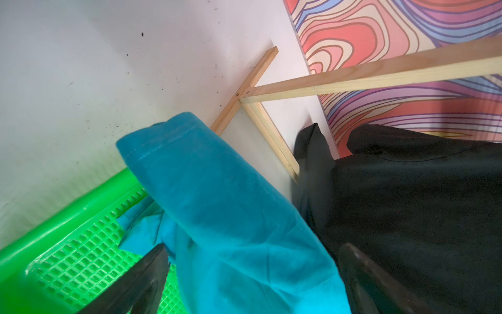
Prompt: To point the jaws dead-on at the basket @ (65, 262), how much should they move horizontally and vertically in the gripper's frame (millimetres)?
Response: Aligning the claw with the basket @ (65, 262) in the gripper's own frame takes 203 mm left and 96 mm down.

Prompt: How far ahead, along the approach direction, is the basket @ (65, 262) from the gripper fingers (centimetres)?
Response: Depth-wise, along the approach, the basket @ (65, 262) lies in front of the fingers by 5.8 cm.

